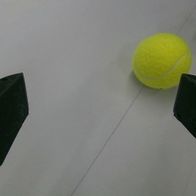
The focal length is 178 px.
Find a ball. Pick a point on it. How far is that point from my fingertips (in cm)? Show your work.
Where the fingertips would meet: pixel (97, 90), depth ≈ 10.8 cm
Ball: pixel (162, 60), depth ≈ 18.8 cm
Forward = object depth − fingertip depth = 18.8 − 10.8 = 8.0 cm
Right of the fingertips ≈ 7.2 cm
Down from the fingertips ≈ -3.5 cm
Total distance = √(forward² + right² + down²) = √(8.0² + 7.2² + (-3.5)²) = 11.3 cm
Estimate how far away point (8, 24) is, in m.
0.281
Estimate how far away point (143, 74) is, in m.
0.206
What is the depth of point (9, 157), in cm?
18.6
